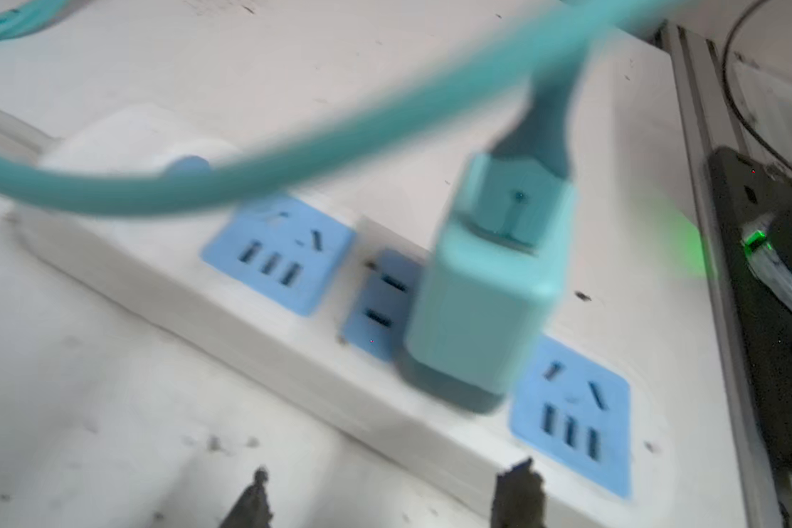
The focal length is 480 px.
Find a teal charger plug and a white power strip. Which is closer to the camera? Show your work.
Teal charger plug: at (490, 289), depth ≈ 9.0 cm
White power strip: at (134, 260), depth ≈ 12.3 cm
Compare the depths: 9.0 < 12.3
Answer: teal charger plug
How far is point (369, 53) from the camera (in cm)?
27.2
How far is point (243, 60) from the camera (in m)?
0.234
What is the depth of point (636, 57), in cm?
38.5
